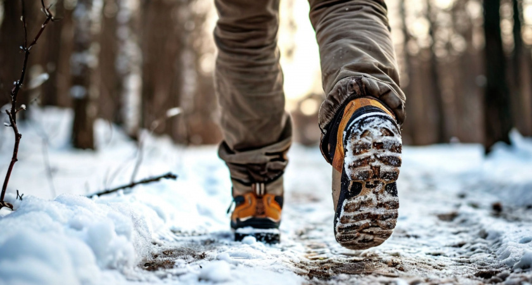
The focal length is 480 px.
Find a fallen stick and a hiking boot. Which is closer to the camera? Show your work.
Fallen stick: at (137, 183), depth ≈ 117.5 cm
Hiking boot: at (363, 172), depth ≈ 79.7 cm
Depths: 79.7 < 117.5
Closer: hiking boot
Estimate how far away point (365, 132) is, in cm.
80.0
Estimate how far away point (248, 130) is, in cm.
114.3
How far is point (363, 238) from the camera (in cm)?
82.8
